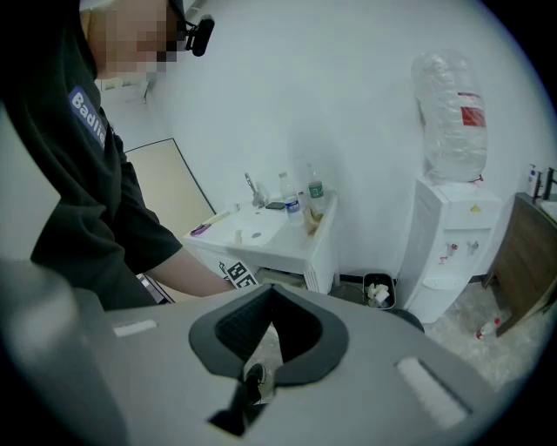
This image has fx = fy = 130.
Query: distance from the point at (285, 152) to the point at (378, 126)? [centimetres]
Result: 48.6
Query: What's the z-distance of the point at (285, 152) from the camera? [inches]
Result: 27.5
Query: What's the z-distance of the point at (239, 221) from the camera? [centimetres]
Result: 99.7
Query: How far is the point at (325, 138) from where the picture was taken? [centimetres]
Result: 56.4
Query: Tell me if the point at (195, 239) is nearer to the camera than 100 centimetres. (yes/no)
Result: Yes
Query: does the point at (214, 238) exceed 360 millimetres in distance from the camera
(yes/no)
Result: Yes
